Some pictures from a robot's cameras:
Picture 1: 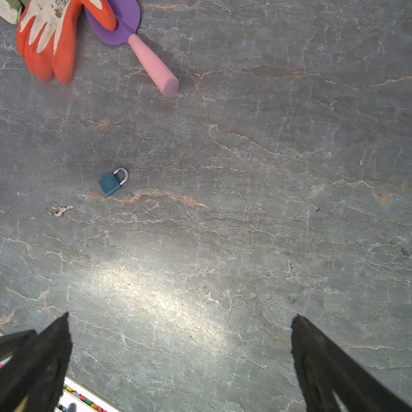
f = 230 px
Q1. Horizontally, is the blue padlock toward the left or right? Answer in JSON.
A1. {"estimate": "left"}

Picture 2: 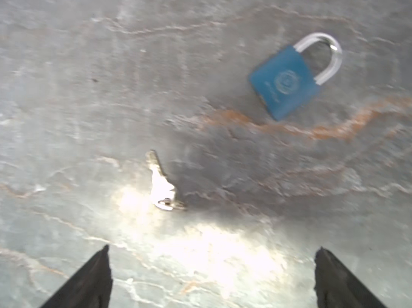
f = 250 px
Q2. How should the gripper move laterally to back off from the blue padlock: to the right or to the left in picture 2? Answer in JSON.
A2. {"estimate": "left"}

